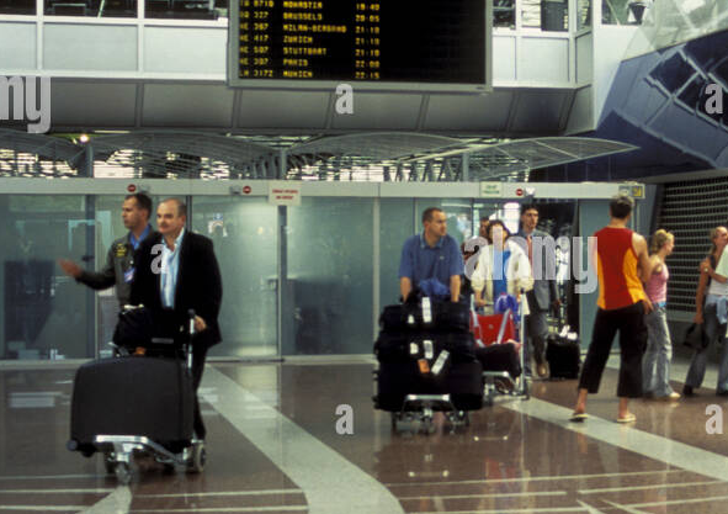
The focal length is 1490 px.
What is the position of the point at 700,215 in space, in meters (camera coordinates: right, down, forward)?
(4.81, -0.61, 20.98)

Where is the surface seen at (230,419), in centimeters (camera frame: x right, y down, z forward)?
(-117, 144, 1331)

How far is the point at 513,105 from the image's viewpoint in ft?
87.7

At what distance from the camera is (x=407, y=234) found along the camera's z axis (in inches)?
837

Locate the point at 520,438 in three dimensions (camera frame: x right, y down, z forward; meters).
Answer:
(1.21, 1.40, 11.42)

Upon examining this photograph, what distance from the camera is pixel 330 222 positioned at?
70.0 feet

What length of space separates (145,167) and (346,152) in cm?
357

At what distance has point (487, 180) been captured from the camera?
23.8 meters

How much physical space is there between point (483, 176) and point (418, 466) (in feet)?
55.2

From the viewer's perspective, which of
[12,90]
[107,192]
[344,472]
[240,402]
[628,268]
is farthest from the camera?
[12,90]

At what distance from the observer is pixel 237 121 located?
25.9 metres

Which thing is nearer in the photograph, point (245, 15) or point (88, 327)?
point (245, 15)

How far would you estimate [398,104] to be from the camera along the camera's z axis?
26257 mm

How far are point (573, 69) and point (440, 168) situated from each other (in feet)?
9.69

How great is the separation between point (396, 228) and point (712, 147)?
15.2 feet

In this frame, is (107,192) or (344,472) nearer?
(344,472)

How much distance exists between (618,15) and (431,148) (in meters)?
4.89

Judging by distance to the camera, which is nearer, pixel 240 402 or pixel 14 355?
pixel 240 402

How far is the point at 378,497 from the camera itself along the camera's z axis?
881 centimetres

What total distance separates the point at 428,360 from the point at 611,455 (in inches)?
75.8

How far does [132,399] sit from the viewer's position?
9.63 meters

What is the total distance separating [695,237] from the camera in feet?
69.2

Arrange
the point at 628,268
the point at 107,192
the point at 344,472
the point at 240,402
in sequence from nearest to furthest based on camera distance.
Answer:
1. the point at 344,472
2. the point at 628,268
3. the point at 240,402
4. the point at 107,192
